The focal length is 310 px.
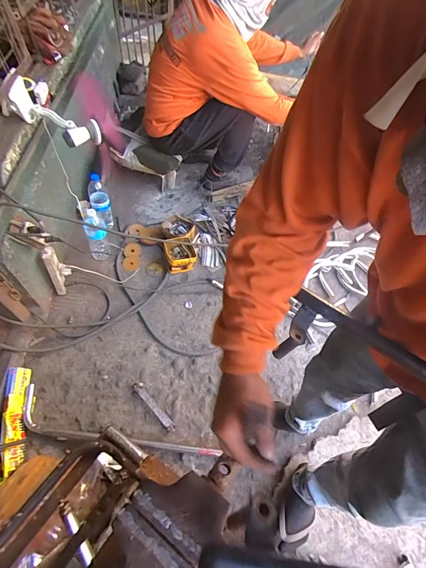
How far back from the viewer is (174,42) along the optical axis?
1.086m

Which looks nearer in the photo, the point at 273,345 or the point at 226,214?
the point at 273,345

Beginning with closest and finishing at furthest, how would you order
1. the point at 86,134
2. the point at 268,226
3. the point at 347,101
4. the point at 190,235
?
1. the point at 347,101
2. the point at 268,226
3. the point at 86,134
4. the point at 190,235

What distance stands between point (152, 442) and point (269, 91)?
51.15 inches

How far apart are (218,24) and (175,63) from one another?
0.197 metres

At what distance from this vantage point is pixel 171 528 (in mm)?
357

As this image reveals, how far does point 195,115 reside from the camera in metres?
1.269

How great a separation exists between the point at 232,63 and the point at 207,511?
1.276 m

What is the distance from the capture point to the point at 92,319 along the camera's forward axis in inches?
45.98

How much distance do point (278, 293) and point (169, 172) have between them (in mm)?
1239

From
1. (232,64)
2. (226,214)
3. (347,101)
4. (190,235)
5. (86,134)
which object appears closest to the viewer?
(347,101)

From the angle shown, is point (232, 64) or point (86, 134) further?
point (232, 64)

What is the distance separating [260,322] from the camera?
1.245 feet

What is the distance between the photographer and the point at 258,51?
1339 mm

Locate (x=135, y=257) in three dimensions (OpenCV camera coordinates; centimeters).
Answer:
(-32.4, -11.1, 131.7)

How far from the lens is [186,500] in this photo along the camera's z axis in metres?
0.386

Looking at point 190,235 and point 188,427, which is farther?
point 190,235

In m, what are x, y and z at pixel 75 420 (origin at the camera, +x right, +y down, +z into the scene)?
(-0.434, 0.430, 0.991)

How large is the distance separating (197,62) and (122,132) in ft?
1.577

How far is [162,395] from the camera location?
1072mm

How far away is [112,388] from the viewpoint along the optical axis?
3.479ft

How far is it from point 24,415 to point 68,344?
0.802ft

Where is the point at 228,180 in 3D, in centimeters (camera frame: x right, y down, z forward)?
(7.6, -52.0, 158.3)
